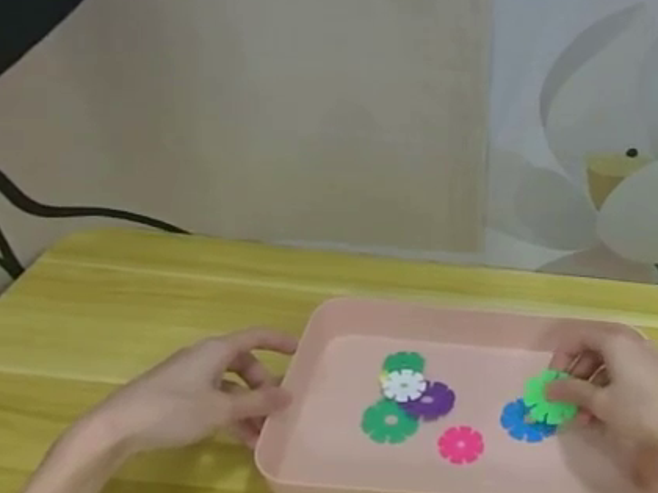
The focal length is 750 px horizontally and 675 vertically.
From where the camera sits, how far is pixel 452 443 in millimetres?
544

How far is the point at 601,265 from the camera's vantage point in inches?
26.58

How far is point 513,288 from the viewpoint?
0.658m

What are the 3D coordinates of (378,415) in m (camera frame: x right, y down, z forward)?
(0.038, 0.137, 0.569)

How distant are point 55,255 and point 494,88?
0.431 metres

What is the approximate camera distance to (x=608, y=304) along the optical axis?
25.15 inches

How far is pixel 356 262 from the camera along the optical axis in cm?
71.8

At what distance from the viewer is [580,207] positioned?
2.081 ft

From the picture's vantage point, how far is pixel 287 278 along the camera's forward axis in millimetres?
692

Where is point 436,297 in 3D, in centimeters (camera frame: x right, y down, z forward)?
(9.3, 4.9, 65.0)

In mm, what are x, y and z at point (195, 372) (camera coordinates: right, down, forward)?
(-75, 82, 487)

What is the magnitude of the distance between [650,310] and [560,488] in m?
0.222

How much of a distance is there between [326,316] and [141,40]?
0.280 meters

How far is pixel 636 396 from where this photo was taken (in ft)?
1.474

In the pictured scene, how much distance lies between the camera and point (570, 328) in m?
0.607

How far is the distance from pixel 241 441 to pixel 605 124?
1.232ft
